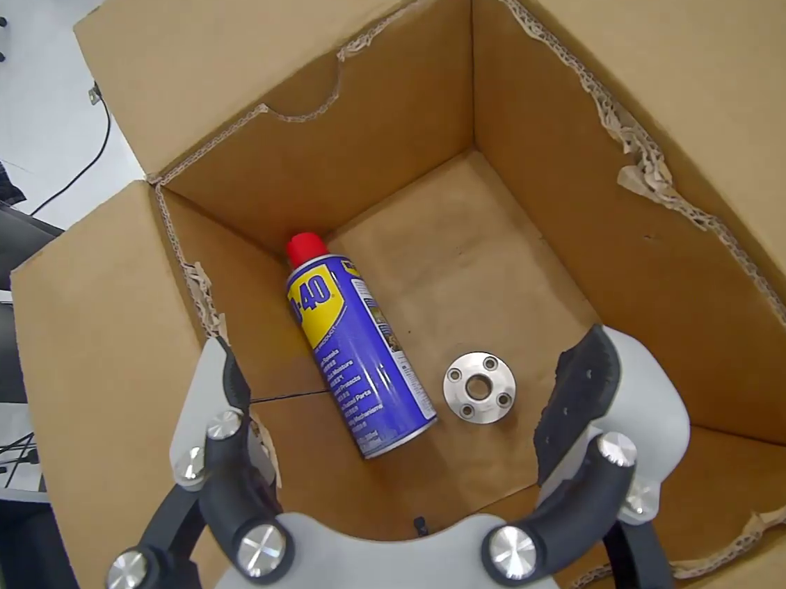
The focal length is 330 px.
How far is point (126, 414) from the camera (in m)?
0.167
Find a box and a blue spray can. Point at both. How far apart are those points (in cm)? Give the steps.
Box: at (595, 106), depth ≈ 15.1 cm
Blue spray can: at (357, 359), depth ≈ 24.5 cm
Difference in the image plane ≈ 18.3 cm
Depth difference = 24.5 - 15.1 = 9.4 cm
Straight-line distance = sqrt(difference in the image plane^2 + depth difference^2) = sqrt(18.3^2 + 9.4^2) = 20.6 cm
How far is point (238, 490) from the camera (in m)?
0.069
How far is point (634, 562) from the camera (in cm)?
6.6
